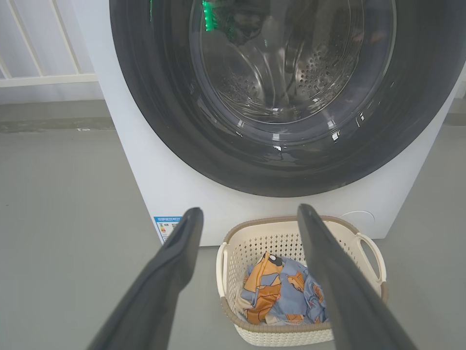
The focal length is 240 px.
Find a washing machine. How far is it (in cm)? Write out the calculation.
Pixel: (279, 97)
Opposite edges: (114, 122), (441, 122)
Size in the image = 441 − 114 = 327 px
Actual size ≈ 55.7 cm
Distance = focal length × actual size / size in the image = 240 × 55.7 / 327 = 40.9 cm
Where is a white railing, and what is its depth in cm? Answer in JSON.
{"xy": [10, 81], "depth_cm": 103.7}
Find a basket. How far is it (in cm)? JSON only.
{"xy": [267, 235], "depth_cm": 53.8}
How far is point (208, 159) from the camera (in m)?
0.404
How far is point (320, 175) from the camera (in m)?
0.426
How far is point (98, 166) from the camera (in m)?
0.897
